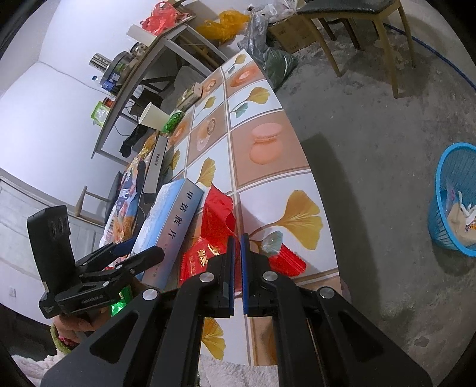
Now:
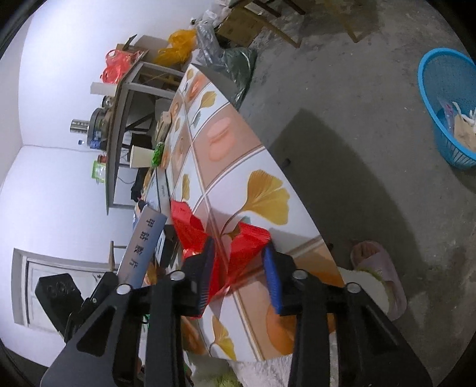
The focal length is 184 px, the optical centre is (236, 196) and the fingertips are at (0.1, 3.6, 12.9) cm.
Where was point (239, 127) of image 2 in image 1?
[289, 140]
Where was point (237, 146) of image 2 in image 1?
[284, 158]
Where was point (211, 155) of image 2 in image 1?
[253, 155]
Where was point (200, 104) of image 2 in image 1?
[249, 96]
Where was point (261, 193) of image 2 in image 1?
[299, 214]
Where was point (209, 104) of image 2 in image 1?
[260, 100]
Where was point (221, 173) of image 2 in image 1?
[262, 179]
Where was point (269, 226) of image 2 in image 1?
[299, 248]
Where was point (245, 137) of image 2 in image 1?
[294, 153]
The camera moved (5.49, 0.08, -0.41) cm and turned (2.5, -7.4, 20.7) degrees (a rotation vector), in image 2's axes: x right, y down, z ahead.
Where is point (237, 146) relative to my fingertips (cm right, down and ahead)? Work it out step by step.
Match in image 1: (284, 158)
Lens distortion: small
With the camera's turn undone = (284, 158) rotated by (-2.5, 7.4, -20.7) degrees = (293, 146)
Disparity in x = 293 - 237 = 56 px
Pixels from centre = 293 - 236 = 57 px
Depth = (focal length * move right - pixels from centre * move ahead) / disparity = (184 * 5.49 - 57 * (-0.41)) / 56 = (1010.16 - (-23.37)) / 56 = 1033.53 / 56 = 18.5 cm
Right of the camera ~ 0.1 cm
Down from the camera ~ -5.2 cm
From the fingertips = (right, down, depth) - fingertips = (0.1, -5.2, 18.5) - (0.1, 3.6, 12.9) = (0.0, -8.8, 5.6) cm
If I closed now, would that point be between the fingertips? no
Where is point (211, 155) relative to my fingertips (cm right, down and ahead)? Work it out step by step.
Match in image 1: (253, 155)
Lens distortion: small
With the camera's turn undone = (253, 155) rotated by (-2.5, 7.4, -20.7) degrees = (262, 155)
Disparity in x = 262 - 211 = 51 px
Pixels from centre = 262 - 236 = 26 px
Depth = (focal length * move right - pixels from centre * move ahead) / disparity = (184 * 5.49 - 26 * (-0.41)) / 51 = (1010.16 - (-10.66)) / 51 = 1020.82 / 51 = 20.0 cm
Right of the camera ~ -2.8 cm
Down from the camera ~ -4.6 cm
From the fingertips = (right, down, depth) - fingertips = (-2.8, -4.6, 20.0) - (0.1, 3.6, 12.9) = (-2.9, -8.2, 7.1) cm
If I closed now, would that point be between the fingertips? no
